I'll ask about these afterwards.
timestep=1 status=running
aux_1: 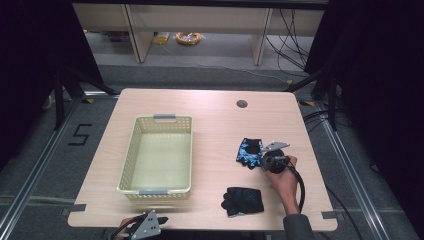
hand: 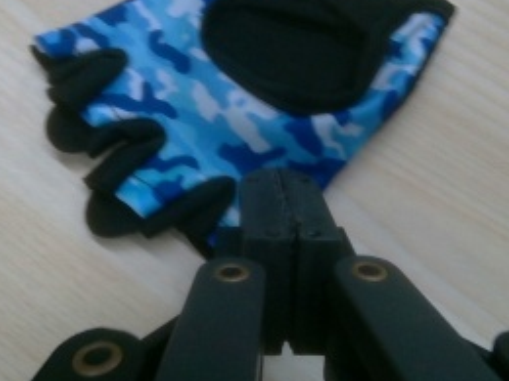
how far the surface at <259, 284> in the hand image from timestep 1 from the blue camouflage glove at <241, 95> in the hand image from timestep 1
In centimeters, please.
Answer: approx. 6.7 cm
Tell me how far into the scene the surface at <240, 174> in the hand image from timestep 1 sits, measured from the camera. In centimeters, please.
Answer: approx. 10.3 cm
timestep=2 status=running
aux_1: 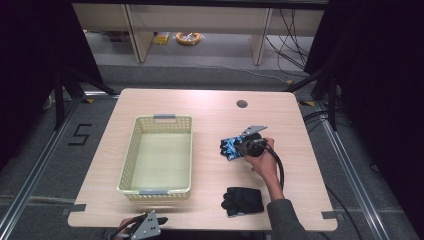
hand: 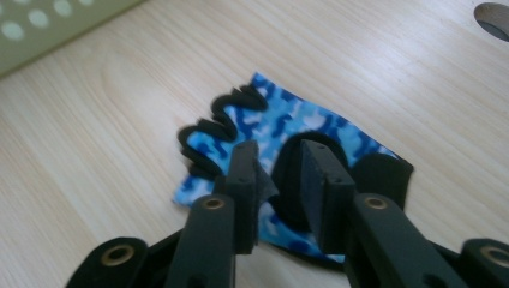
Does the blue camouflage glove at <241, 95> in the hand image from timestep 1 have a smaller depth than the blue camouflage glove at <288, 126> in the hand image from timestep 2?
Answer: yep
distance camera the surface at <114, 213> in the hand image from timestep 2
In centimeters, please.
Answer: approx. 13.0 cm
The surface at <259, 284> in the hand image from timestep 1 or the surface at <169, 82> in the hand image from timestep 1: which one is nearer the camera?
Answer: the surface at <259, 284> in the hand image from timestep 1
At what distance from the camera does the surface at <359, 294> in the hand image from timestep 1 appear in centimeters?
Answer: approx. 6.6 cm
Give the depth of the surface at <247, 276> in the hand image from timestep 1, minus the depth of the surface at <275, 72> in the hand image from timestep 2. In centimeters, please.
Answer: -10.5 cm
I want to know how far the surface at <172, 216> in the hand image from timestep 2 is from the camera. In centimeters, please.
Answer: approx. 13.2 cm
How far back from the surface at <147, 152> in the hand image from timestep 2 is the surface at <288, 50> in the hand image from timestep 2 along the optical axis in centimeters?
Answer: approx. 4.0 cm
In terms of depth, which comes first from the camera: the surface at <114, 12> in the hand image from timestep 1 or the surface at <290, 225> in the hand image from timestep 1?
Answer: the surface at <290, 225> in the hand image from timestep 1
